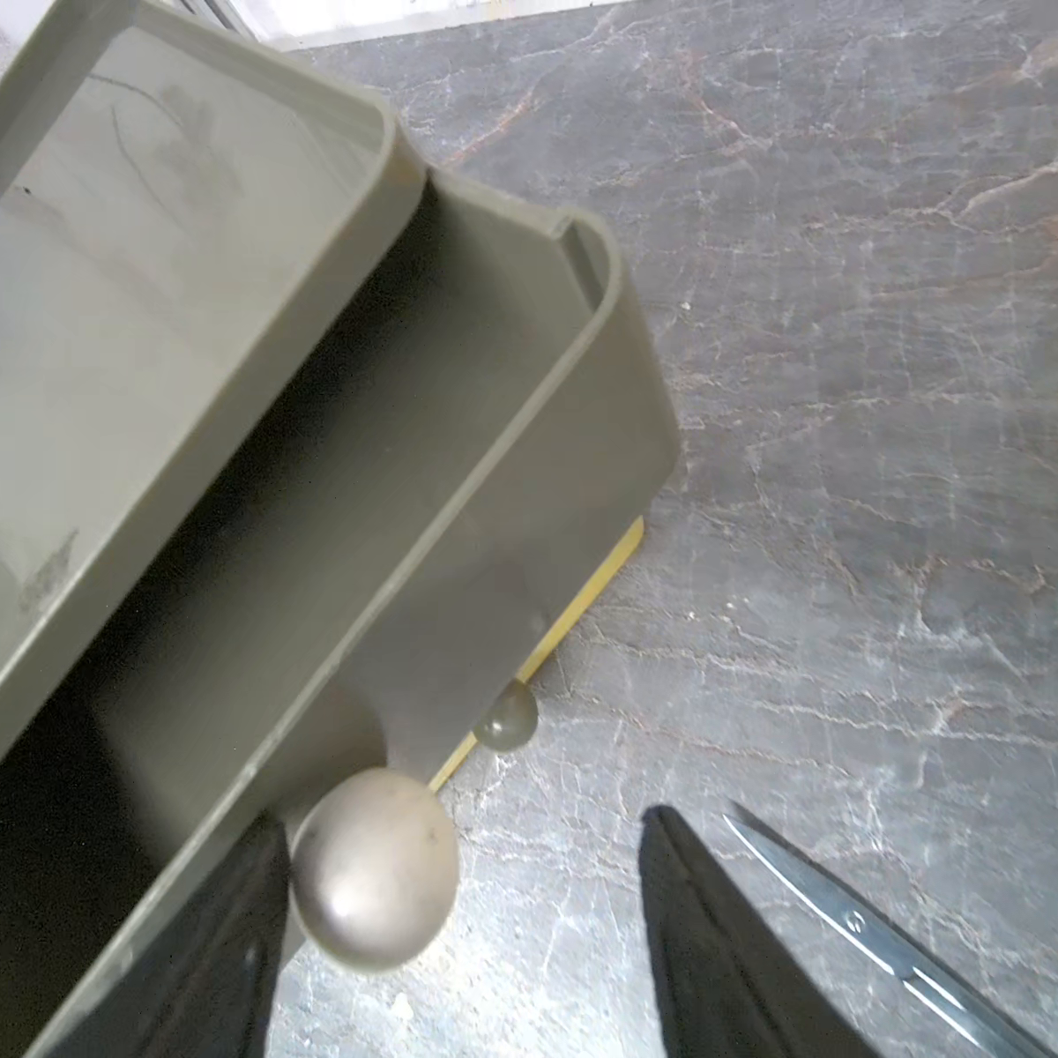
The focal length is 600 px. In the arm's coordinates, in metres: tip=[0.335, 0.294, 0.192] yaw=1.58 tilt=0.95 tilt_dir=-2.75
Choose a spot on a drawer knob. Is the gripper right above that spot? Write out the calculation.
Drawer knob: pixel (376, 864)
Going straight down, the gripper lands at: (453, 852)
Gap right in the image ≈ -0.005 m
Gap up in the image ≈ 0.000 m
Image right, in the arm's axes = (cos(yaw), sin(yaw)) = (cos(1.58), sin(1.58)) = (-0.009, 1.000)
Image up, in the arm's axes = (-sin(yaw), cos(yaw)) = (-1.000, -0.009)
Move = gap right × image right + gap up × image up = -0.005 × (-0.009, 1.000) + 0.000 × (-1.000, -0.009) = (0.000, -0.005) m
New position = tip + move = (0.335, 0.294) + (0.000, -0.005) = (0.335, 0.289) m
Distance to move = √(0.000² + (-0.005)²) = 0.005 m
Lined up (within 0.02 m)? 0.005 < 0.02, so yes
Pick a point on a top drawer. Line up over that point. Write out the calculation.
Top drawer: pixel (608, 458)
Going straight down, the gripper lands at: (453, 852)
Gap right in the image ≈ 0.032 m
Gap up in the image ≈ 0.057 m
Image right, in the arm's axes = (cos(yaw), sin(yaw)) = (cos(1.58), sin(1.58)) = (-0.009, 1.000)
Image up, in the arm's axes = (-sin(yaw), cos(yaw)) = (-1.000, -0.009)
Move = gap right × image right + gap up × image up = 0.032 × (-0.009, 1.000) + 0.057 × (-1.000, -0.009) = (-0.057, 0.031) m
New position = tip + move = (0.335, 0.294) + (-0.057, 0.031) = (0.278, 0.325) m
Distance to move = √((-0.057)² + 0.031²) = 0.065 m
Lined up before moving (within 0.02 m)? 0.065 ≥ 0.02, so no
